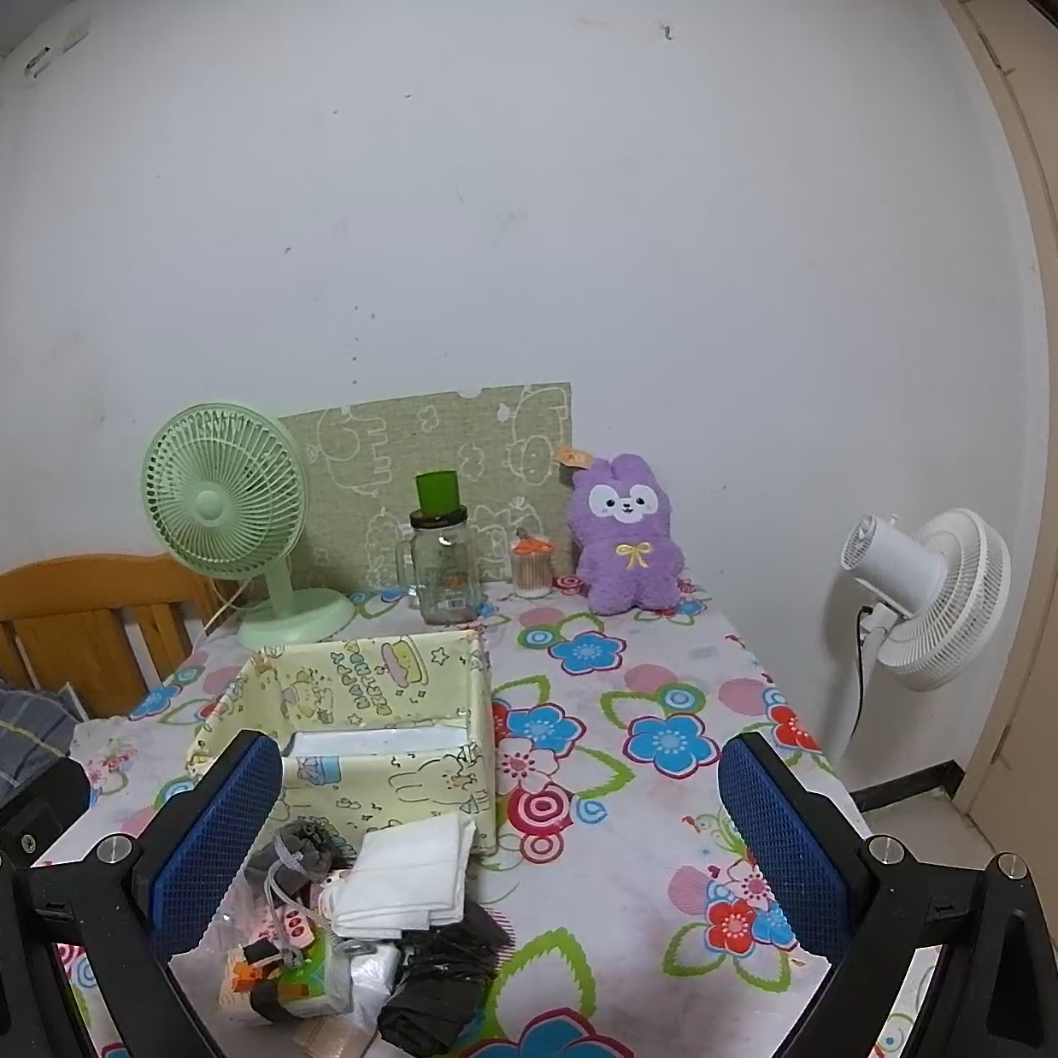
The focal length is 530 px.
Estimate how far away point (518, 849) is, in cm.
32.0
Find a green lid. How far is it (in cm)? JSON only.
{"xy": [439, 491], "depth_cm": 60.9}
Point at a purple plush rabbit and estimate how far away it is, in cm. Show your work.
Location: (620, 507)
Edges: (579, 544), (669, 527)
Apparent span = √((669 − 579)² + (544 − 527)²) = 92 px
Real span ≈ 11.7 cm
Distance from the camera = focal length × real span / apparent span = 530 × 11.7 / 92 = 67.4 cm
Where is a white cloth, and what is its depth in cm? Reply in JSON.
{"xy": [406, 881], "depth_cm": 23.5}
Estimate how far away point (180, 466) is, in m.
0.502
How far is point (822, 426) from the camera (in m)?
0.683
